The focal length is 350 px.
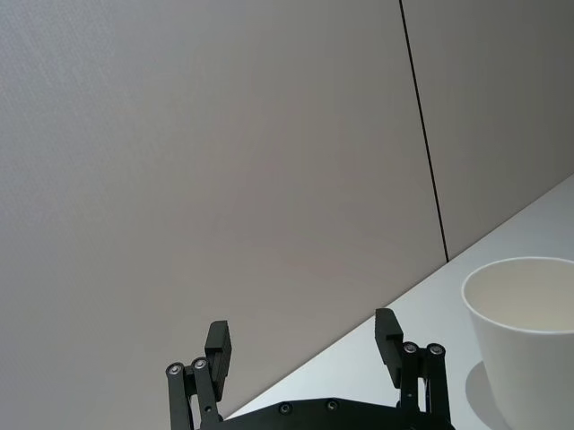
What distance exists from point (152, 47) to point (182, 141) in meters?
0.078

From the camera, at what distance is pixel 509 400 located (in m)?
0.261

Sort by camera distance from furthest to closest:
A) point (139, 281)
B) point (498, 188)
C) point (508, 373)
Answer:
1. point (498, 188)
2. point (139, 281)
3. point (508, 373)

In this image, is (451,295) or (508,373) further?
(451,295)

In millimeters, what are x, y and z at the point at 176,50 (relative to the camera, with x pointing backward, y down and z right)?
(-295, -134, -94)

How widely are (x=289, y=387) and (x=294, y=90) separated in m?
0.310

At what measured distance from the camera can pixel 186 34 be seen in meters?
0.297

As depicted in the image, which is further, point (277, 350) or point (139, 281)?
point (277, 350)

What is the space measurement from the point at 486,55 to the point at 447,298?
33.7 centimetres

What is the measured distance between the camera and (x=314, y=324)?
0.401 metres

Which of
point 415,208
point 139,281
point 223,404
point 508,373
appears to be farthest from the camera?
point 415,208

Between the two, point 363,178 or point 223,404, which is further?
point 363,178

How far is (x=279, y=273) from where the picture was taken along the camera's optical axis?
0.371m

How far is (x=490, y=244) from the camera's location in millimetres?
514

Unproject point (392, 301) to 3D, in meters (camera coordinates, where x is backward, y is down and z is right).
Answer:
(-0.459, 0.120, 0.135)

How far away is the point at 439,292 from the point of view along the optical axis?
445 mm

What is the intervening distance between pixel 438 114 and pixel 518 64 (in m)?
0.189

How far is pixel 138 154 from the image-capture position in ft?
0.951

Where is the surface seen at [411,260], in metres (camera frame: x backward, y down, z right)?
(-0.467, 0.067, 0.162)

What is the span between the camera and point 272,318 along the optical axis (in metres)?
0.373

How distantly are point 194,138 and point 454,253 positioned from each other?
0.400 meters

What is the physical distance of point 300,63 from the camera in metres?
0.351

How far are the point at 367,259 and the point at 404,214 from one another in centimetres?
7.8
